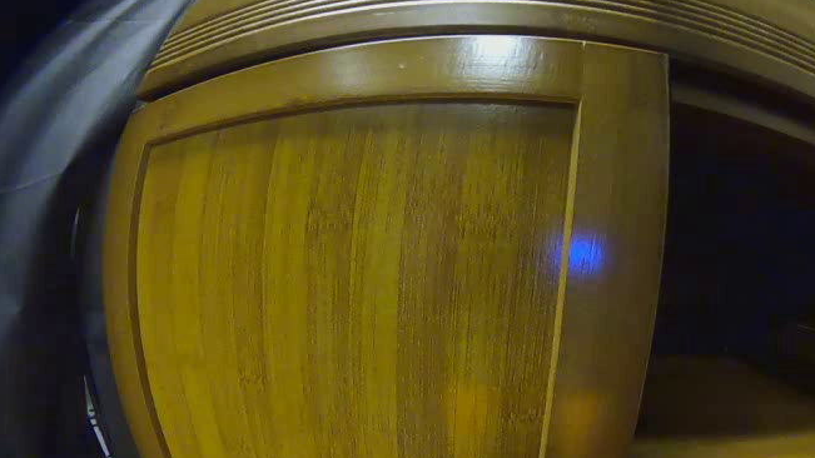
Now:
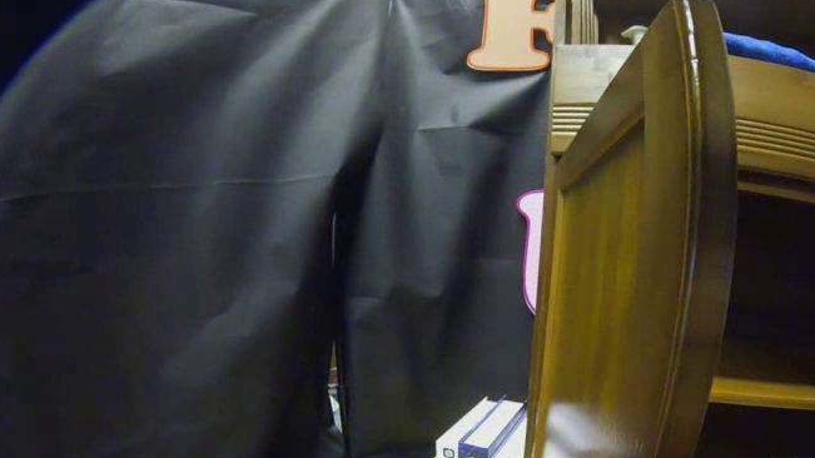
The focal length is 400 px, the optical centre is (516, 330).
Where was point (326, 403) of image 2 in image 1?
[90, 434]
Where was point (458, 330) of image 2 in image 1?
hidden
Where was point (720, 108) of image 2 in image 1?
moved
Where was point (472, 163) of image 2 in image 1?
hidden
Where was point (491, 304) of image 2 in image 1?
hidden
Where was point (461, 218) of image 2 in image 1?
hidden
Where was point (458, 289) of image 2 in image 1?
hidden
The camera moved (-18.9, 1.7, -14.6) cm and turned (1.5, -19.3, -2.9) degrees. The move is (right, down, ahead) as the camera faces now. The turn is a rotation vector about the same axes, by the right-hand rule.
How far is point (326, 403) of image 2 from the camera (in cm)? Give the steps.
Match in image 1: (90, 434)
Lens distortion: too large to triangulate
Depth ≈ 66.5 cm
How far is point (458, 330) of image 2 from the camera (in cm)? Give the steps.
Match in image 1: hidden, so can't triangulate
Depth ≈ 72.8 cm
